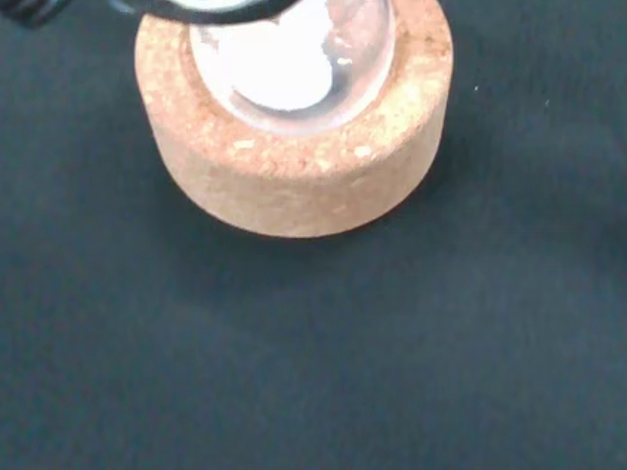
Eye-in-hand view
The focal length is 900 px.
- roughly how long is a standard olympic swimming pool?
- 50 metres
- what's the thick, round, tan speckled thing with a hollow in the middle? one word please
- ring
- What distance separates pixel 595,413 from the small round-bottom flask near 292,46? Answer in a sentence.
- The vector from pixel 595,413 to the small round-bottom flask near 292,46 has a length of 11.1 cm.
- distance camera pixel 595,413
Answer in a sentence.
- The distance between the camera and pixel 595,413 comes out to 20.8 cm.
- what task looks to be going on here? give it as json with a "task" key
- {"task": "handling a clear round vessel of white material held in a tan ring stand"}
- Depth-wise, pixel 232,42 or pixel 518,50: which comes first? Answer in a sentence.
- Of pixel 232,42 and pixel 518,50, the shallower in depth is pixel 232,42.
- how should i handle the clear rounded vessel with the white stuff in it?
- grip it gently and keep it upright so the white stuff inside doesn't spill.
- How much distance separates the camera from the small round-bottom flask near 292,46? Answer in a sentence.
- In this image, the depth of the small round-bottom flask near 292,46 is roughly 21.1 cm.
